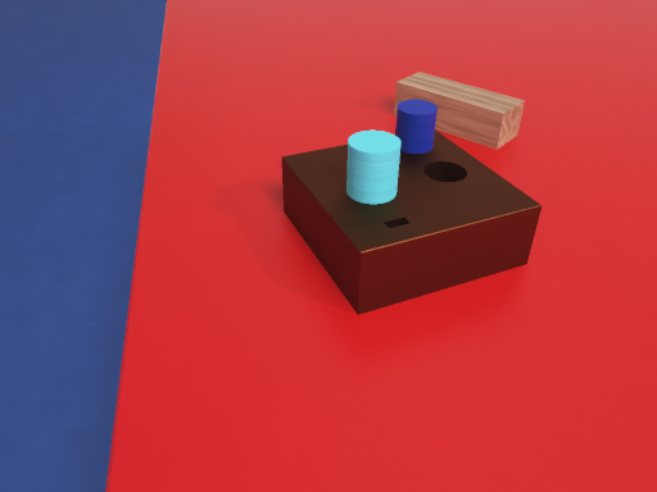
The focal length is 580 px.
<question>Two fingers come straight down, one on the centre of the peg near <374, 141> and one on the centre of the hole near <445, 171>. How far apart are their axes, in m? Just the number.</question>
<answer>0.051</answer>
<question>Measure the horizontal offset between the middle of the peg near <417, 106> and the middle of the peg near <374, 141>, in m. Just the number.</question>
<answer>0.066</answer>
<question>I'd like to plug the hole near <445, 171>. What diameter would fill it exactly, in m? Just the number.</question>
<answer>0.026</answer>
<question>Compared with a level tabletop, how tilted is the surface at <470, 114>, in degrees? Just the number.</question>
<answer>90</answer>
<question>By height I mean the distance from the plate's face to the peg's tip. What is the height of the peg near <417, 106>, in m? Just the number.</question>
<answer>0.026</answer>
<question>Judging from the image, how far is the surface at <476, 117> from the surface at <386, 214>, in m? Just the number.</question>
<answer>0.197</answer>
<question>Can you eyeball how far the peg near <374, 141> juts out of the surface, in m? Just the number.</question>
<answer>0.030</answer>
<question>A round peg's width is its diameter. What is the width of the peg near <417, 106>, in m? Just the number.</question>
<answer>0.025</answer>
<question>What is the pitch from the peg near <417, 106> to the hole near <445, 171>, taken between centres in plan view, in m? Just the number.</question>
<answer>0.038</answer>
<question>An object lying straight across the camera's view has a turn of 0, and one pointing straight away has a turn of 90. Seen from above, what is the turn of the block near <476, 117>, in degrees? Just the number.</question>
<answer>41</answer>
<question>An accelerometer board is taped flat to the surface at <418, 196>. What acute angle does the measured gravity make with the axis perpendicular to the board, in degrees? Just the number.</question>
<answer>0</answer>
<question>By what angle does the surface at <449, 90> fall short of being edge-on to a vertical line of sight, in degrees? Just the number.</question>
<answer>89</answer>
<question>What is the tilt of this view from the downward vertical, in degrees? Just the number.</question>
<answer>54</answer>
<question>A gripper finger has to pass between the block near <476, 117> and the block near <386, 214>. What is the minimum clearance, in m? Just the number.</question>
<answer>0.079</answer>
